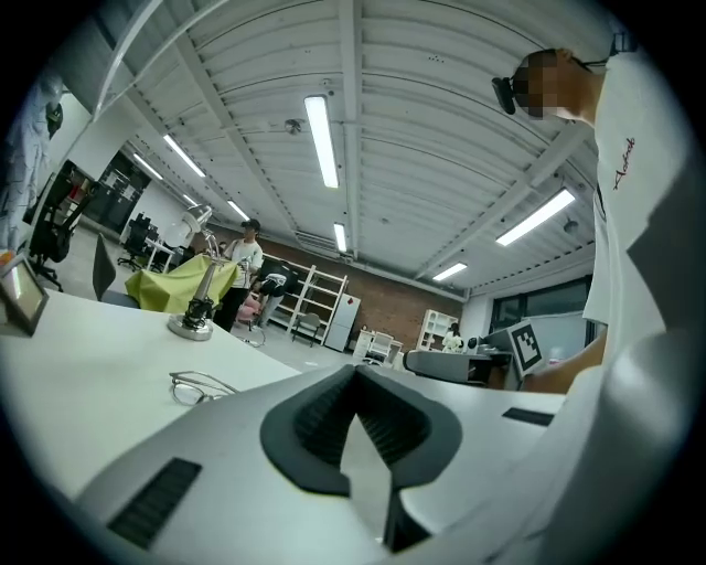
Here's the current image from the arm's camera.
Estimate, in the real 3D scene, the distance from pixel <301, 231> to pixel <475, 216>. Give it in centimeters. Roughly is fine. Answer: approx. 426 cm
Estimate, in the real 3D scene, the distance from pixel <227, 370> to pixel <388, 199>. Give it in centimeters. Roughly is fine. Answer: approx. 281 cm
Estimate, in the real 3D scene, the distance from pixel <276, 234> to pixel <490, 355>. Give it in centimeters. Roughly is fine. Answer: approx. 580 cm
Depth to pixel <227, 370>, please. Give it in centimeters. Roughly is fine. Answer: approx. 33 cm
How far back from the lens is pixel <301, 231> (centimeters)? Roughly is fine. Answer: approx. 469 cm
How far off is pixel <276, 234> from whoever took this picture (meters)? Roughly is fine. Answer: approx. 5.09 m
